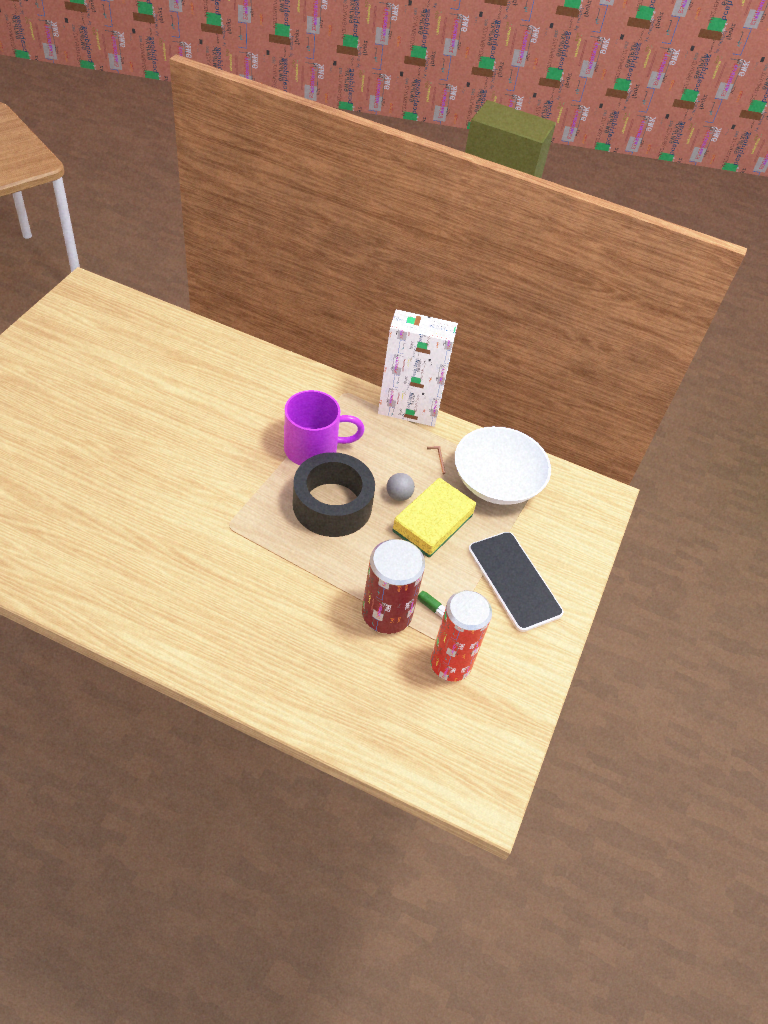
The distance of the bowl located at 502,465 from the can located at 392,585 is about 0.36 m.
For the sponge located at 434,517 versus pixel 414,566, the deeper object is the sponge located at 434,517.
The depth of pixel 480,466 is 1.33 m.
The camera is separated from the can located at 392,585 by 1.05 m.
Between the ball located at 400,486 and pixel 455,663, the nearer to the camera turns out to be pixel 455,663.
